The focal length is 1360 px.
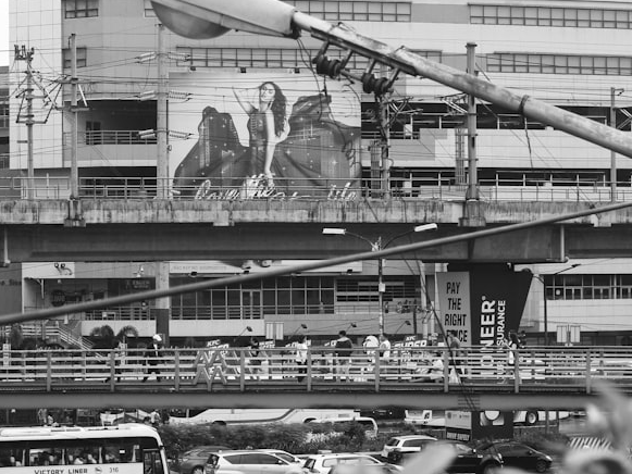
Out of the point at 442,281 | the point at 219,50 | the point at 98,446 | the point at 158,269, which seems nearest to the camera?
the point at 98,446

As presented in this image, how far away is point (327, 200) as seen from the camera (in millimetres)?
40396

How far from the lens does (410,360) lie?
106ft

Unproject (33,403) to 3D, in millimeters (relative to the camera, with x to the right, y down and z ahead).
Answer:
(-6256, 3695, 29899)

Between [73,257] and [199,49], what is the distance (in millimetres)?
27405

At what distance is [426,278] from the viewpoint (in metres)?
68.3

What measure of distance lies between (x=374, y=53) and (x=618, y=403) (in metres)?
5.90

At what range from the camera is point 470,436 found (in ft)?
113

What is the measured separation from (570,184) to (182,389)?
43.1m

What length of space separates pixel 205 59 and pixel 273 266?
10.7 meters

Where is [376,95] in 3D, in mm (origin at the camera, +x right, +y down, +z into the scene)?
(391, -912, 8713)

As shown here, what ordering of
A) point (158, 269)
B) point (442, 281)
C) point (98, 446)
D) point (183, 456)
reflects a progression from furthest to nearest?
point (158, 269)
point (442, 281)
point (183, 456)
point (98, 446)

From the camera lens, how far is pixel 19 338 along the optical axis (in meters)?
53.9

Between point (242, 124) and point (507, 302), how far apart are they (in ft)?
82.2

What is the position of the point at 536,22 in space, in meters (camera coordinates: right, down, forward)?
(11.37, -11.07, 70.10)

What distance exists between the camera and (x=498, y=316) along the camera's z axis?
40.3m

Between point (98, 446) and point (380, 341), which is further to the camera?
point (380, 341)

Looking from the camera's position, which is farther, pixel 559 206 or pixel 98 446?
pixel 559 206

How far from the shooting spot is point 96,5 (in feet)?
219

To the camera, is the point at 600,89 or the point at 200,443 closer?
the point at 200,443

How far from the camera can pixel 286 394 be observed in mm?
30222

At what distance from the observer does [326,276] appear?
67.9 metres

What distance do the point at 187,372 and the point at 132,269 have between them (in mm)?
32617
